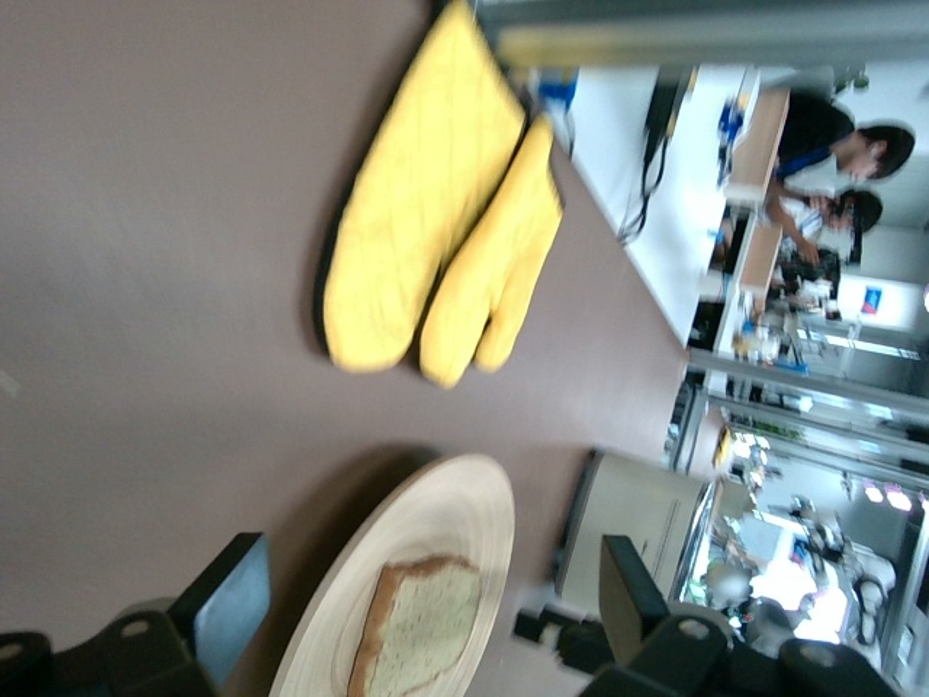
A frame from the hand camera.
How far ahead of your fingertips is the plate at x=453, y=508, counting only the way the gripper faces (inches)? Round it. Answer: 12
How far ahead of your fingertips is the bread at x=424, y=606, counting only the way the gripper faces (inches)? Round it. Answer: 12
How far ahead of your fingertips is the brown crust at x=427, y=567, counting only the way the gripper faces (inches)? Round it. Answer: 11
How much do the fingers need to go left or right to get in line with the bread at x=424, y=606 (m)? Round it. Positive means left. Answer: +0.03
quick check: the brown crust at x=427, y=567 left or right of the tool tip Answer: left
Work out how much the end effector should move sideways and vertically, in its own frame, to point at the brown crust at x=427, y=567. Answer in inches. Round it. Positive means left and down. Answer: +1, +5
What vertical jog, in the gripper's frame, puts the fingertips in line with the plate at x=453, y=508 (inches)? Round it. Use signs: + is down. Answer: +4
